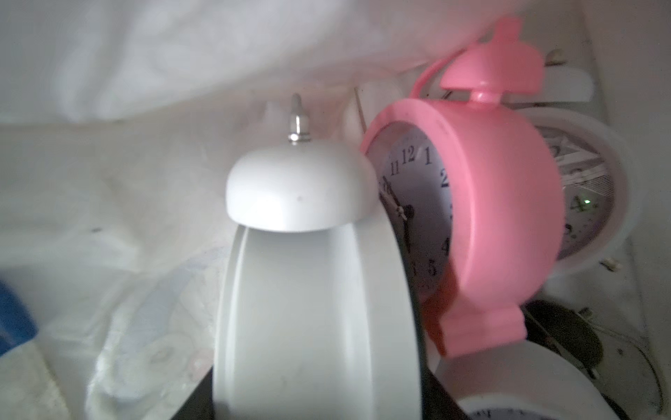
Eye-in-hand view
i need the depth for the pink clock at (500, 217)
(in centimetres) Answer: 7.5 centimetres.
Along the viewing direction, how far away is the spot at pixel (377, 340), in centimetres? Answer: The depth is 6.2 centimetres.
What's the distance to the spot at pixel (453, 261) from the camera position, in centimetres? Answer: The camera is 8.2 centimetres from the spot at pixel (453, 261).
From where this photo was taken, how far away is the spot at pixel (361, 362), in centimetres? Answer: It's about 6.3 centimetres away.
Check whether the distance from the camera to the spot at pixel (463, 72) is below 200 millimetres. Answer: Yep.
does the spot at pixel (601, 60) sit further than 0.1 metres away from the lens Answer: Yep.
